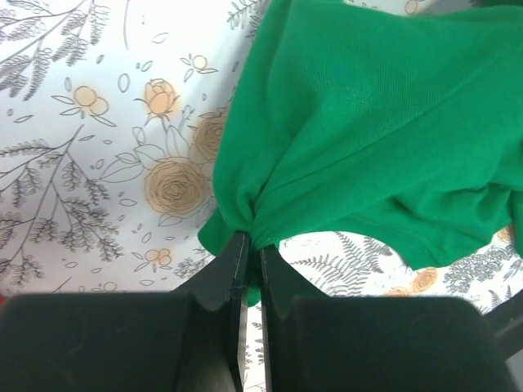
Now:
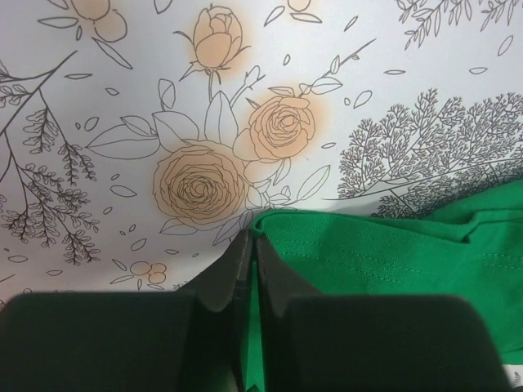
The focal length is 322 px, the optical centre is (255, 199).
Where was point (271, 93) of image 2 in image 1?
[201, 118]
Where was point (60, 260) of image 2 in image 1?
[98, 260]
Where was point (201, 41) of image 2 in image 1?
[150, 100]
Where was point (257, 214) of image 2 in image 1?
[219, 198]
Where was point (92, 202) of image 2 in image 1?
[111, 214]
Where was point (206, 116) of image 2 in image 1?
[166, 142]
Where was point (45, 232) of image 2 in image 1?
[85, 242]
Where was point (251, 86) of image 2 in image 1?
[188, 118]
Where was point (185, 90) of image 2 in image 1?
[150, 130]
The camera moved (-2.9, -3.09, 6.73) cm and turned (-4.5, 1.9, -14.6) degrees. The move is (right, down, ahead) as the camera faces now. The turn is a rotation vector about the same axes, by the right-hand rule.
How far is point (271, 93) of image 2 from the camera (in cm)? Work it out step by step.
Same point in image 1: (201, 118)
Lens distortion: small
With the camera's turn undone = (201, 118) rotated by (4.5, -1.9, 14.6) degrees = (215, 77)
Disparity in x = 215 - 271 = -56 px
Pixels from centre = 215 - 255 = -40 px
Depth = (focal length · move right - pixels from centre · move ahead) / disparity = (322 · (-2.9) - (-40) · 6.73) / (-56) = (-933.8 - (-269.2)) / (-56) = -664.6 / (-56) = 11.9 cm
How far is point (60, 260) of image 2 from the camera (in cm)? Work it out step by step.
Same point in image 1: (98, 260)
Lens distortion: small
With the camera's turn undone = (98, 260) rotated by (4.5, -1.9, 14.6) degrees = (79, 192)
Disparity in y = 192 - 260 = -68 px
Pixels from centre = 192 - 199 = -7 px
Depth = (focal length · move down - pixels from centre · move ahead) / disparity = (322 · (-3.09) - (-7) · 6.73) / (-68) = (-994.98 - (-47.11)) / (-68) = -947.87 / (-68) = 13.9 cm
